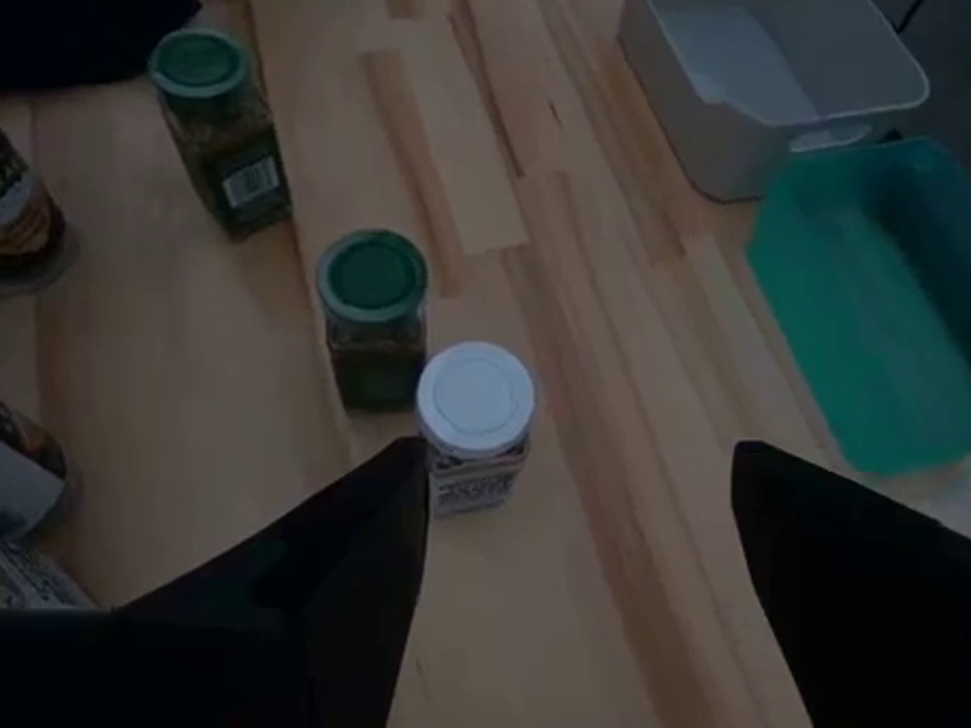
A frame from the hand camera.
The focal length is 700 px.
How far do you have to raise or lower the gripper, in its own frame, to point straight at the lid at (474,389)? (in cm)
5.3 cm down
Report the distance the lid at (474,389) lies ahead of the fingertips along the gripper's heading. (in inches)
approximately 5.8 in
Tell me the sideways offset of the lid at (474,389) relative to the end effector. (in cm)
3.0 cm left
